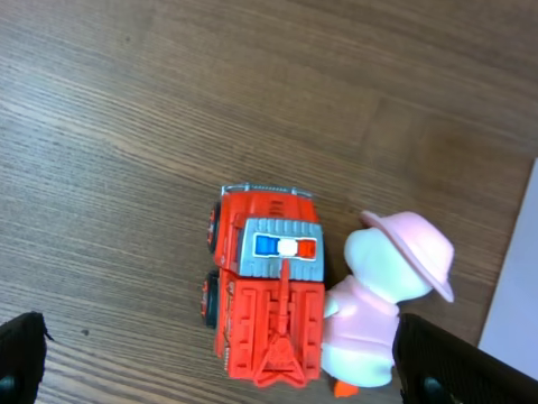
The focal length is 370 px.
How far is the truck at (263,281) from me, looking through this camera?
It's about 171 millimeters away.
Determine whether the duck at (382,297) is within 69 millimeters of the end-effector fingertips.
no
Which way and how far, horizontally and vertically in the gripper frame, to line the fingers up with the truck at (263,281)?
It's 20 millimeters right and 36 millimeters down.
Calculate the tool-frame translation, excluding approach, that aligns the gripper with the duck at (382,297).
Move 91 millimeters right and 66 millimeters down.
